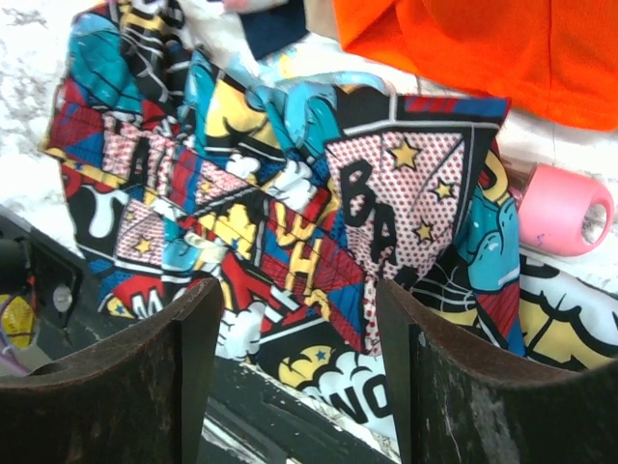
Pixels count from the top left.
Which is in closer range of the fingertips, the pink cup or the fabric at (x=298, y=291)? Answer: The fabric
